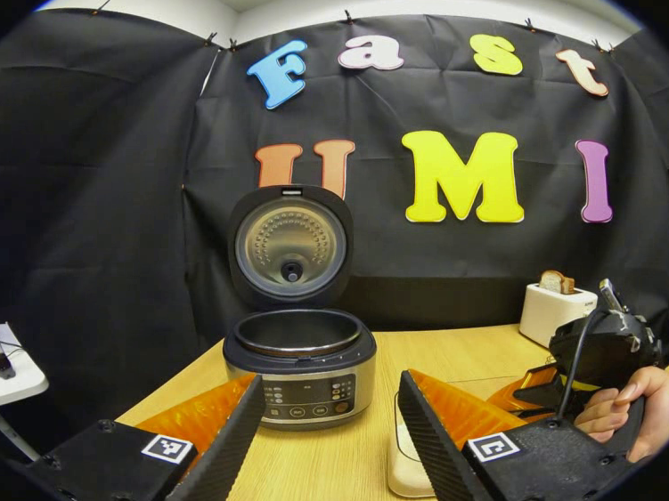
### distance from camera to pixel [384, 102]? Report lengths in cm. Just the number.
72.4

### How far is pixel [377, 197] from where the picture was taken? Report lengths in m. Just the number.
0.750

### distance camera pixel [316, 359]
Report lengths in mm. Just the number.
304

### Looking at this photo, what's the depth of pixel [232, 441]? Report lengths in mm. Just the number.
79

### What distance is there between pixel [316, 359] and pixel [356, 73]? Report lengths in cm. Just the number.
91.9

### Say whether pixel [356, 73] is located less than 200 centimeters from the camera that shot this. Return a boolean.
true

